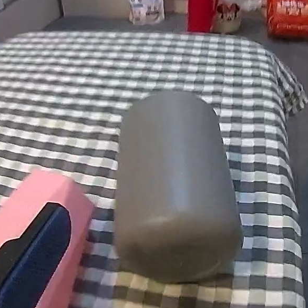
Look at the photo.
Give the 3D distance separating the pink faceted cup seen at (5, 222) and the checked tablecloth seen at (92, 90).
Approximately 0.204 metres.

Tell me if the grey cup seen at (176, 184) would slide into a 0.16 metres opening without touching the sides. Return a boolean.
True

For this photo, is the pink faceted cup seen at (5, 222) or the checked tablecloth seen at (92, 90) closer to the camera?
The nearer one is the pink faceted cup.

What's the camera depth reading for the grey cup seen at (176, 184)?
It's 0.158 metres away.

